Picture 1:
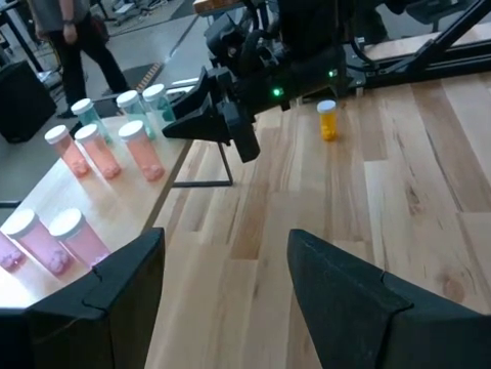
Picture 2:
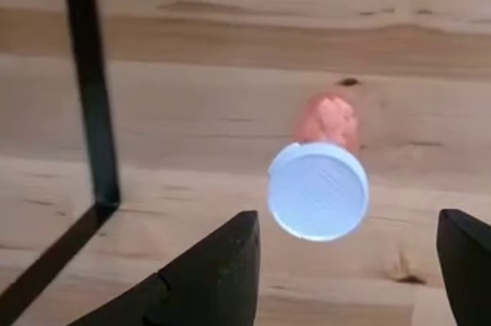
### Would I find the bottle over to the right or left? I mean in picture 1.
Left

